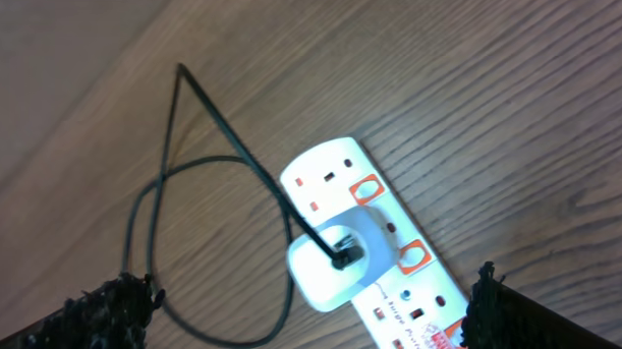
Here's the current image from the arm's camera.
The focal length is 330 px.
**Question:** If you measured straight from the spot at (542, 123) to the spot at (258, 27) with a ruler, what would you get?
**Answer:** 10in

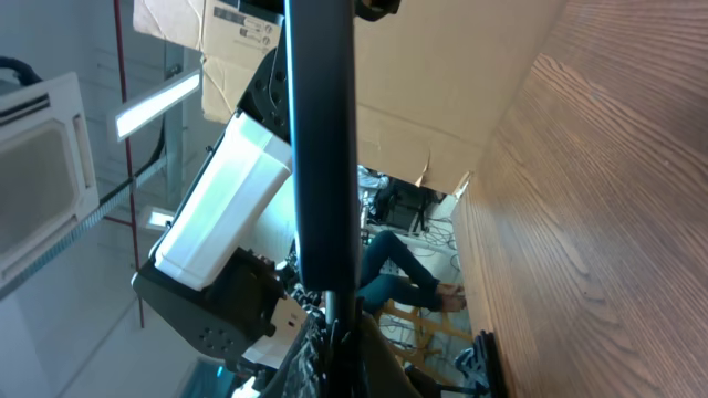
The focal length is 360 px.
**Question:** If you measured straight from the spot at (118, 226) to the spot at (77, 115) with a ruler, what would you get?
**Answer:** 82in

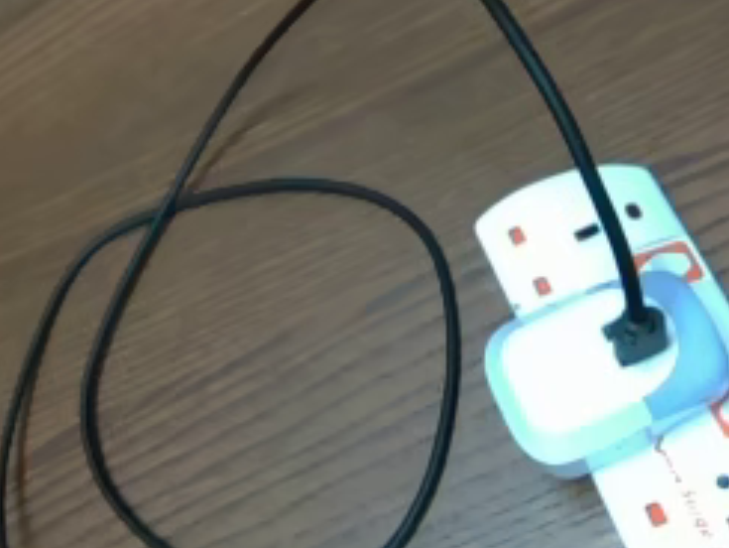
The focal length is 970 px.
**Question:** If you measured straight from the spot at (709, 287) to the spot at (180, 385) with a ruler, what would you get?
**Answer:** 8in

